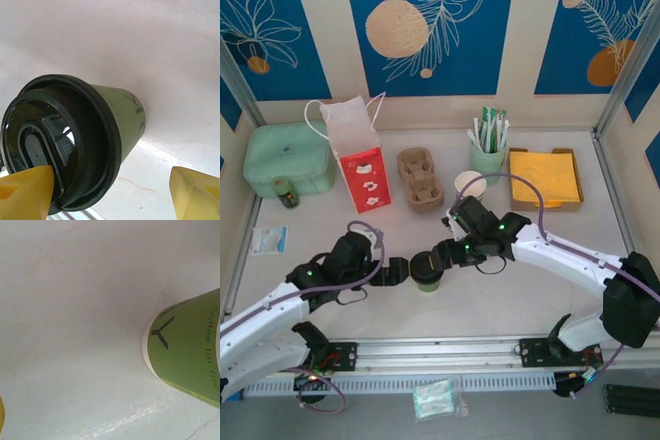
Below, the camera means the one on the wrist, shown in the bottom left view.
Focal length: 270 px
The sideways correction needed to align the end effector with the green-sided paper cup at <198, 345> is 3.2 cm to the right.
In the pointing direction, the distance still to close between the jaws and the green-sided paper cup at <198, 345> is 4.1 cm.
